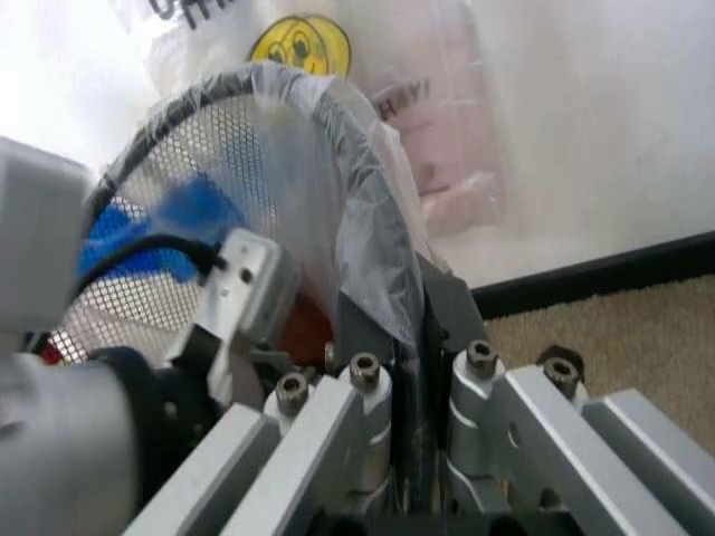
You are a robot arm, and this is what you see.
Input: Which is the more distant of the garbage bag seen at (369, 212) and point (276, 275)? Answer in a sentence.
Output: Between the garbage bag seen at (369, 212) and point (276, 275), the object deeper in the scene is point (276, 275).
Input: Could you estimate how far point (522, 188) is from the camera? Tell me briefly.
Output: The distance between the lens and point (522, 188) is 44.3 cm.
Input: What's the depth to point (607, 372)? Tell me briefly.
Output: The camera's distance to point (607, 372) comes out to 44.8 cm.
